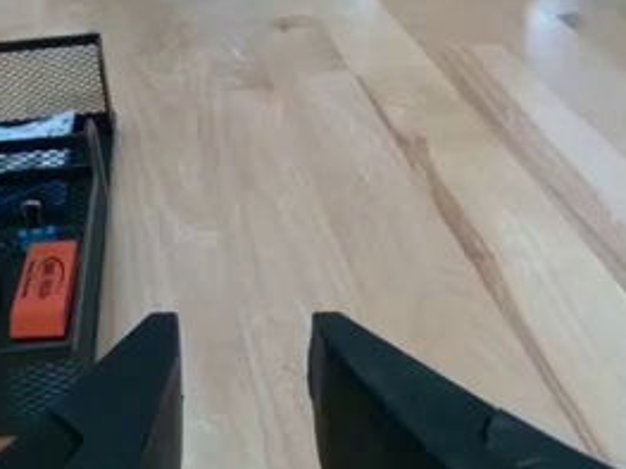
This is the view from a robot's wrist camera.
**What's the z-distance of point 51,32 from the camera? I need it in cm. Leave out the unit.**
50.6

**Is point 605,455 in front of point 531,329, as seen from the camera?**
Yep.

**Okay, point 403,374 versus point 508,341: which one's closer to the camera?**
point 403,374

